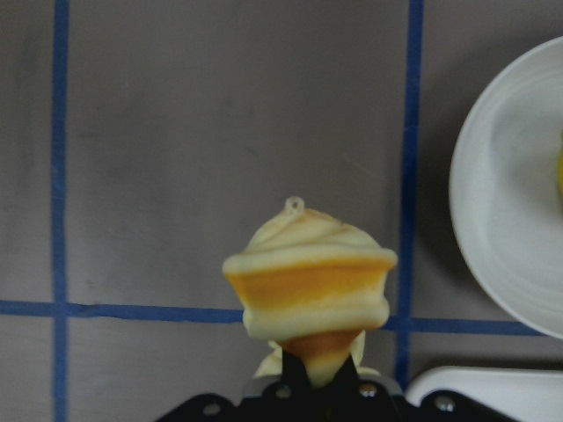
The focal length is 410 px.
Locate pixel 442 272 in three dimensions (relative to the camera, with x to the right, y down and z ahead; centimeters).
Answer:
(11.1, 4.3, 28.4)

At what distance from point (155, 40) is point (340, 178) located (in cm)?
15.5

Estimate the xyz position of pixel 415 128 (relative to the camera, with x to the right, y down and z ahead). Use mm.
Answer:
(90, -56, 278)

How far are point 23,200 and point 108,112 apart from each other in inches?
3.27

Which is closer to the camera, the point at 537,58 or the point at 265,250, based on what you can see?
the point at 265,250

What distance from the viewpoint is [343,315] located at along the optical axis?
5.39 inches

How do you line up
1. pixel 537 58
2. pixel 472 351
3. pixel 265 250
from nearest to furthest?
pixel 265 250 < pixel 537 58 < pixel 472 351

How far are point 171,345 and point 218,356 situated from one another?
1.30 inches

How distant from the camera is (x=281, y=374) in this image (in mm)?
130

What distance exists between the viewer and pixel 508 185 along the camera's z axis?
0.28 m

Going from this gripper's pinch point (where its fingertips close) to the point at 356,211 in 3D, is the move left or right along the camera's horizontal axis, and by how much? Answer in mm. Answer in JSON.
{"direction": "right", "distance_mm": 39}

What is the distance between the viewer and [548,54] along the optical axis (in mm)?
257

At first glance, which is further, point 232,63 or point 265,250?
point 232,63

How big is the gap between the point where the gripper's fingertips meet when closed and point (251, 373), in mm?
141

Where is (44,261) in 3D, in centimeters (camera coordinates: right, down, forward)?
(-16.3, 3.5, 27.9)

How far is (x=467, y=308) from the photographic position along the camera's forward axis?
286mm

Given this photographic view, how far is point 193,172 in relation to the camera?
0.910 feet

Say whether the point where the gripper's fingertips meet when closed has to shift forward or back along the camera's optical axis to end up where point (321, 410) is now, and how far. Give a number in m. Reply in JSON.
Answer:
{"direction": "back", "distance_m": 0.047}

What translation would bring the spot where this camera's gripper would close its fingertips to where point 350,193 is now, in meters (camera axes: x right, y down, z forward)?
(0.034, -0.069, 0.120)

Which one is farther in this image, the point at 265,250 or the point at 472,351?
the point at 472,351

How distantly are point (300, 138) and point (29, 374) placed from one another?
249mm

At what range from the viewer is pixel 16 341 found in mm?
281

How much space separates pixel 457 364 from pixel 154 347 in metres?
0.21

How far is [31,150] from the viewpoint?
0.900ft

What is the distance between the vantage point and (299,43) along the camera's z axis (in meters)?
0.27

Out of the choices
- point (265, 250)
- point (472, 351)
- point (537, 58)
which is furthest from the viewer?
point (472, 351)

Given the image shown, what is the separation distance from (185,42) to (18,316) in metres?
0.22
